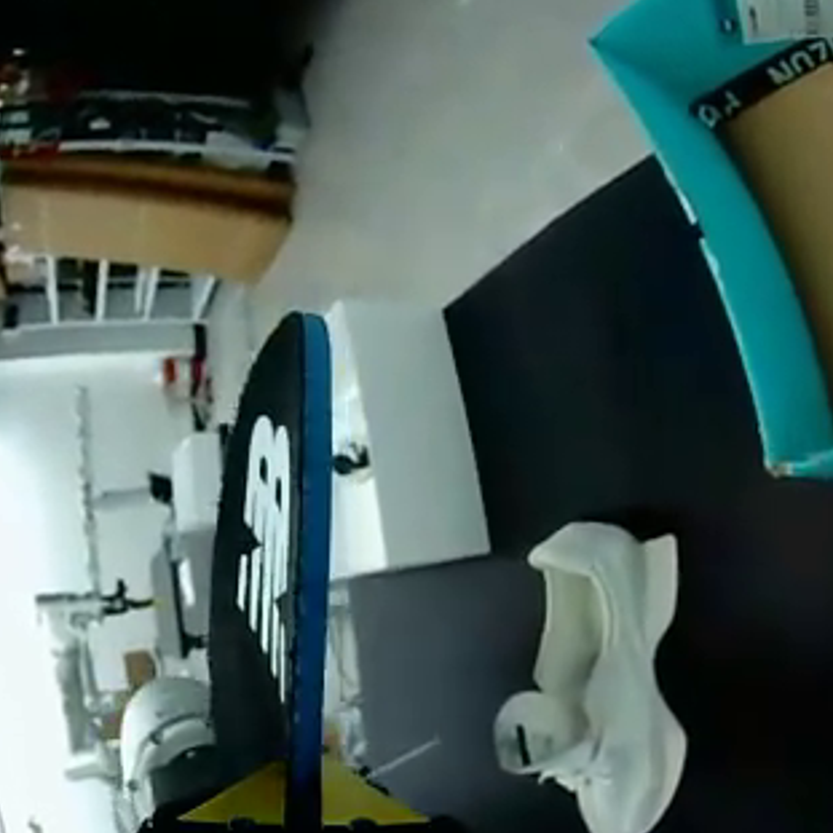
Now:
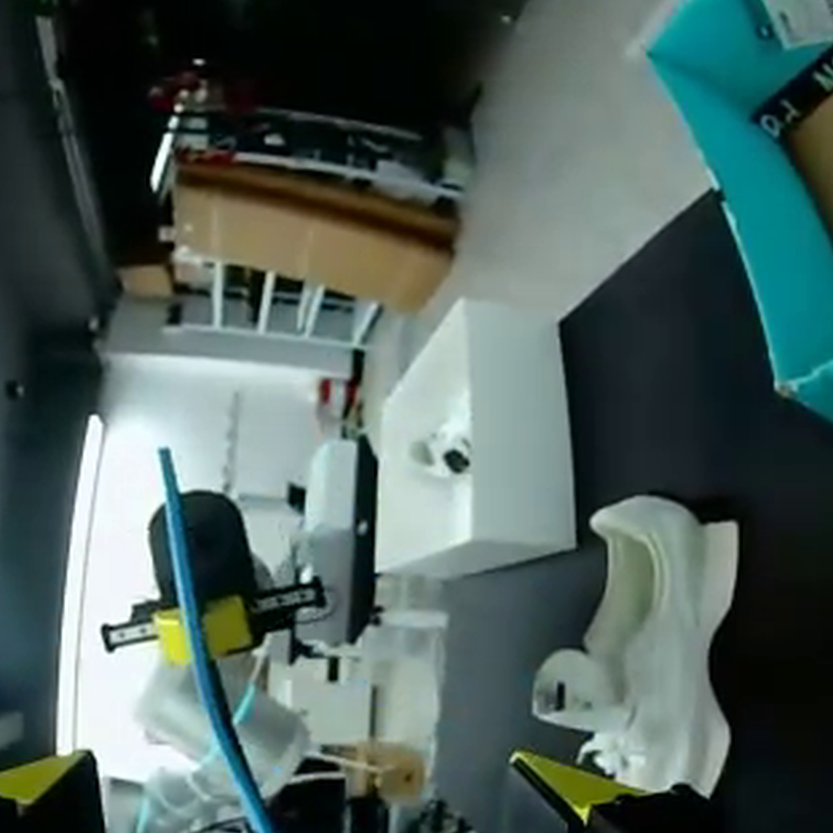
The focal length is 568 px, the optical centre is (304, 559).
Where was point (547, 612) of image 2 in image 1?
[472, 622]
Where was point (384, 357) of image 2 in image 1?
[227, 331]
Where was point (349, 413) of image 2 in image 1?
[197, 391]
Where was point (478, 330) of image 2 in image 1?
[361, 330]
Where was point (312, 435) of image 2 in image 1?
[161, 417]
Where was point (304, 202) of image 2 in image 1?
[133, 185]
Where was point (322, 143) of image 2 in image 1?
[148, 121]
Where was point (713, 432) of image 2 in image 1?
[640, 439]
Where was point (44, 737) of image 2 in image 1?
out of view
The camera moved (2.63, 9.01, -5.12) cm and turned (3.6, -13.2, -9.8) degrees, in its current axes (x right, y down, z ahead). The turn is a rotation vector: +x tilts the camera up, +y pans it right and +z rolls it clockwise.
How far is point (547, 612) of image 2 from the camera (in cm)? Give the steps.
Match in image 1: (472, 622)
Lens distortion: too large to triangulate
Estimated depth ≈ 65.7 cm
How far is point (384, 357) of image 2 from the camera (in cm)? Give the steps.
Match in image 1: (227, 331)
Lens distortion: too large to triangulate
Estimated depth ≈ 436.6 cm
